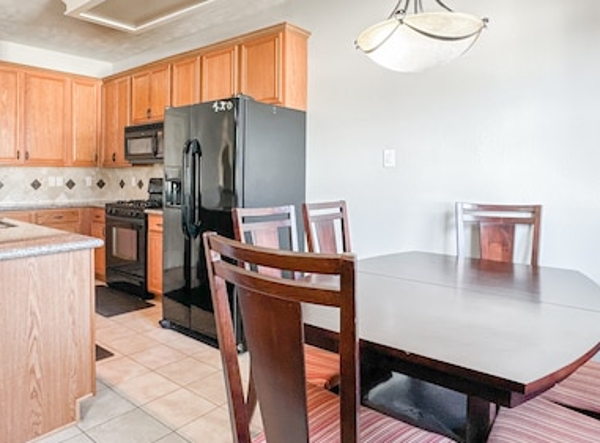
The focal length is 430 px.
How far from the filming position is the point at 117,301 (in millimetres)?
4049

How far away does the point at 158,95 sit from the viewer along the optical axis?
4.29 metres

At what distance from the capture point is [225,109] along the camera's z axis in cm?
295

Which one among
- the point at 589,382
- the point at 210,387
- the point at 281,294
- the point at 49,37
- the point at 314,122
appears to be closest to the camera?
the point at 281,294

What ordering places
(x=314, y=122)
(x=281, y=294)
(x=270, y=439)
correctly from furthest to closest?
(x=314, y=122) → (x=270, y=439) → (x=281, y=294)

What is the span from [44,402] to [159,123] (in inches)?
120

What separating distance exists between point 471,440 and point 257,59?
9.65ft

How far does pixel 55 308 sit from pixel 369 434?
4.75 feet

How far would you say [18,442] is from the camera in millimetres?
1813

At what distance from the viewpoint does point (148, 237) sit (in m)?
4.01

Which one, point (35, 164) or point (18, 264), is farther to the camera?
point (35, 164)

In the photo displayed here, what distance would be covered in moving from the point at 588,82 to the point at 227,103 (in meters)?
2.10

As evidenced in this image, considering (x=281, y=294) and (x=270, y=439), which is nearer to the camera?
(x=281, y=294)

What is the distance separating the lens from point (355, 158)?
10.8ft

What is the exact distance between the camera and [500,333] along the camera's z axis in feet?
4.08

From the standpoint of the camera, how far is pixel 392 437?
47.6 inches

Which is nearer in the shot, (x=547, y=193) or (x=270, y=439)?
(x=270, y=439)

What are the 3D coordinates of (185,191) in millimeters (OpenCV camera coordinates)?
(-891, -236, 3210)

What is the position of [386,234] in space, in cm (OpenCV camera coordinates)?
(59, 8, 318)

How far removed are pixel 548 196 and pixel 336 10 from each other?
1988 millimetres

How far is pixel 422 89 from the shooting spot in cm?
295

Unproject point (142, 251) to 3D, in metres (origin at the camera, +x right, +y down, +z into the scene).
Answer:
(-1.53, 0.28, 4.05)

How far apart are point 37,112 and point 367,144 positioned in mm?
3621
